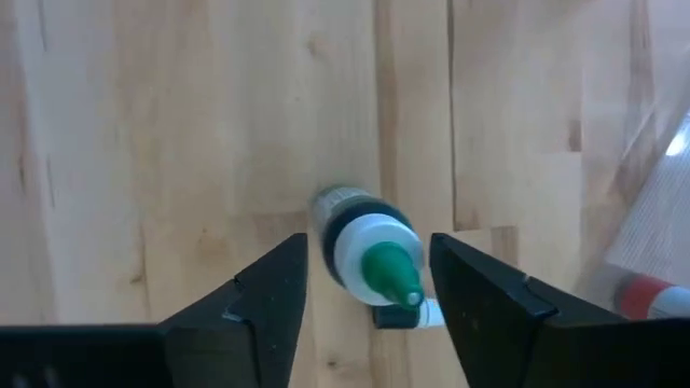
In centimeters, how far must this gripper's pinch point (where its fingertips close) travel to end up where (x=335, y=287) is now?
10.3

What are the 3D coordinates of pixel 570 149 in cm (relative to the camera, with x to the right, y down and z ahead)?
(14.3, -2.8, 21.9)

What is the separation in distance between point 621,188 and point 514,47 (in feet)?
0.384

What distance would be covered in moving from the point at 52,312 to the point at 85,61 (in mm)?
131

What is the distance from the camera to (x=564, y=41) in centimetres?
21.1

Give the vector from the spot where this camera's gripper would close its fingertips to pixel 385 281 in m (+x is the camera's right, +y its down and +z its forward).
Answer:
(0.001, 0.005, -0.015)

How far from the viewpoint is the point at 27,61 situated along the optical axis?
16.9 centimetres

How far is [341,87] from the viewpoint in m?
0.194

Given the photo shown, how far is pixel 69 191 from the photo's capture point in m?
0.178

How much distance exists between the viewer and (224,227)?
19.2 centimetres

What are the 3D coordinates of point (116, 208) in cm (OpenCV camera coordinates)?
(-11.9, 0.8, 18.2)

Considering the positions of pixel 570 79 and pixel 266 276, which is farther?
pixel 570 79

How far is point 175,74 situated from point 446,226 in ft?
0.567

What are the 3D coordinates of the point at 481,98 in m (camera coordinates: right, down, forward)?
(0.081, -0.056, 0.207)

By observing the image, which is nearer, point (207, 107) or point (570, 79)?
point (207, 107)

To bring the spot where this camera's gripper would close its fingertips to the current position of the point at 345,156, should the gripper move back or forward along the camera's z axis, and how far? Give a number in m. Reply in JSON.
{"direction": "forward", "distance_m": 0.089}

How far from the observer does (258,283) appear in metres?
0.072

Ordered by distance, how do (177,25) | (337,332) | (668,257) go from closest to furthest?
(177,25)
(337,332)
(668,257)

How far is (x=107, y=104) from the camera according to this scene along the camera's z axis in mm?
176

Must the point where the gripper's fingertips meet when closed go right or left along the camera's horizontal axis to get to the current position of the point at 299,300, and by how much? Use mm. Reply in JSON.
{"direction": "left", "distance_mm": 22}

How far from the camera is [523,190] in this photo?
21.7 cm

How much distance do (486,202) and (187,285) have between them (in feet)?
0.592

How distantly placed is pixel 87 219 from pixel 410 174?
0.175m

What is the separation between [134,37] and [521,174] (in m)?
0.229

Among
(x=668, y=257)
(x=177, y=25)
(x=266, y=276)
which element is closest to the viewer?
(x=266, y=276)

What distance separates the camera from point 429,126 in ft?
0.668

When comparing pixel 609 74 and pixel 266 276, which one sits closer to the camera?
pixel 266 276
